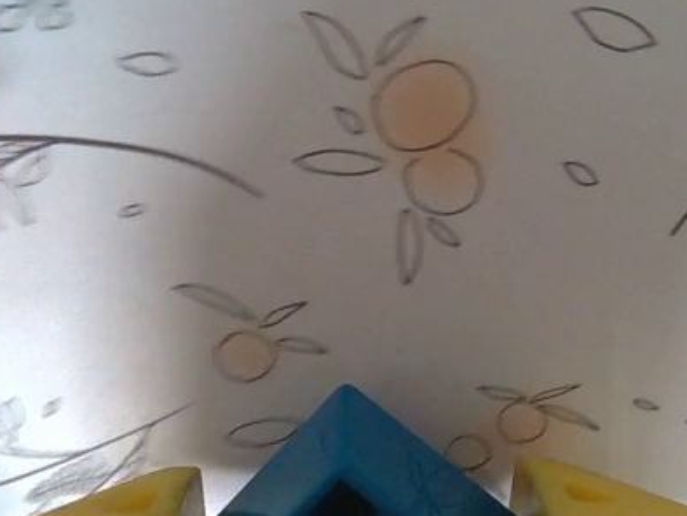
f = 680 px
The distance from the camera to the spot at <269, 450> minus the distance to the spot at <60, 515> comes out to 2.5 centimetres.
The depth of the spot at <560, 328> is 9.2 centimetres.
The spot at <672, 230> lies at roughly 8.7 centimetres from the camera.
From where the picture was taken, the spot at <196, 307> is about 9.6 centimetres away.
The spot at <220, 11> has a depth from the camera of 8.4 centimetres.
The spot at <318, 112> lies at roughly 8.6 centimetres from the camera.
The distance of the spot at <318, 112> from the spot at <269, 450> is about 5.0 centimetres.
